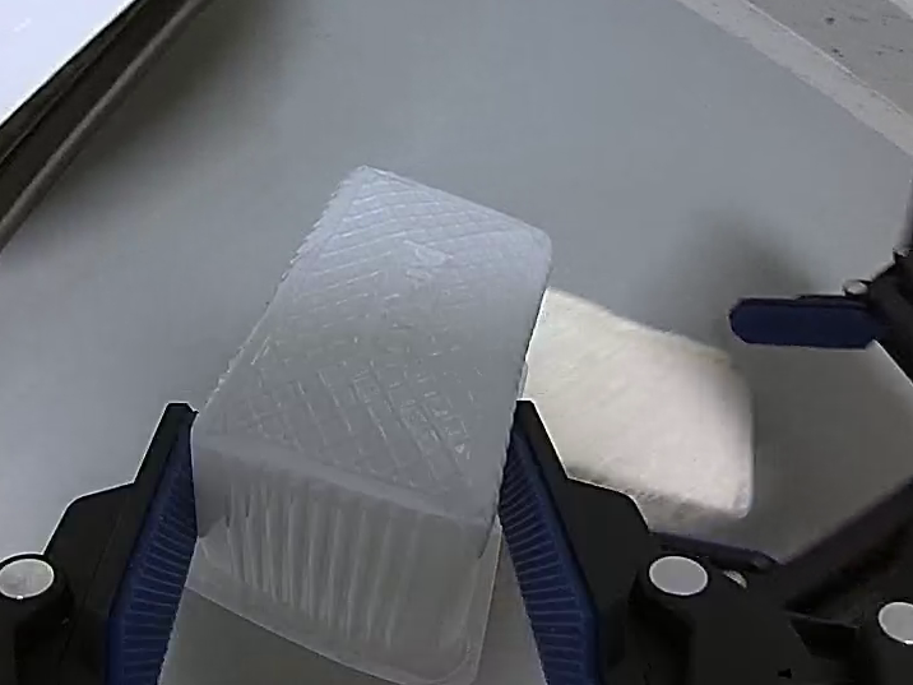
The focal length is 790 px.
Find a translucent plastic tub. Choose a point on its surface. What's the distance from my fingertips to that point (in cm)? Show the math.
Where the fingertips would meet: pixel (349, 438), depth ≈ 13.1 cm
Translucent plastic tub: pixel (352, 434), depth ≈ 10.3 cm
Forward = object depth - fingertip depth = 10.3 - 13.1 = -2.8 cm
Right of the fingertips ≈ 0.0 cm
Down from the fingertips ≈ -0.8 cm
Straight-line distance = sqrt(forward^2 + right^2 + down^2) = sqrt((-2.8)^2 + 0.0^2 + (-0.8)^2) = 2.9 cm
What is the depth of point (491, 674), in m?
0.205
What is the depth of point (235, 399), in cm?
10.8
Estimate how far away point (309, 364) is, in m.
0.112
